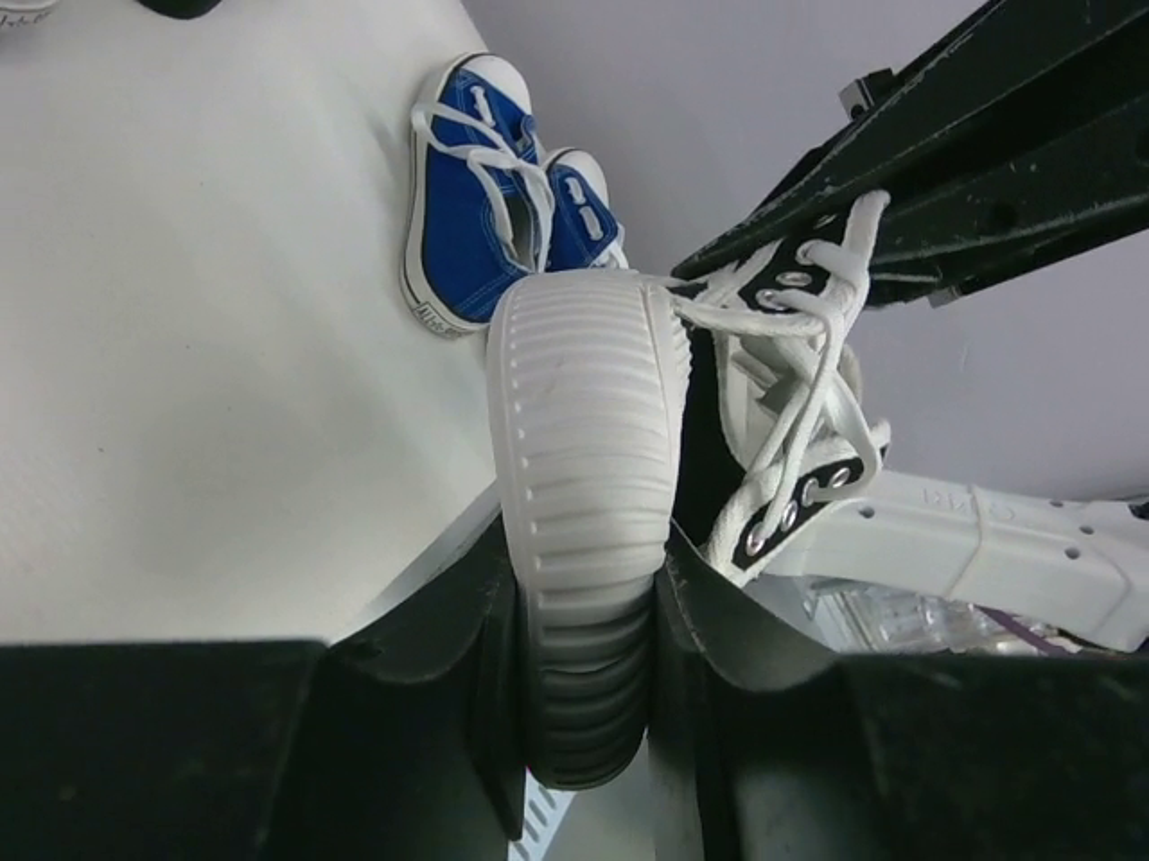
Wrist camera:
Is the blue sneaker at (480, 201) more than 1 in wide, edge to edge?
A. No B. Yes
B

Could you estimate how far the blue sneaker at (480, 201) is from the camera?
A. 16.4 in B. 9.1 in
A

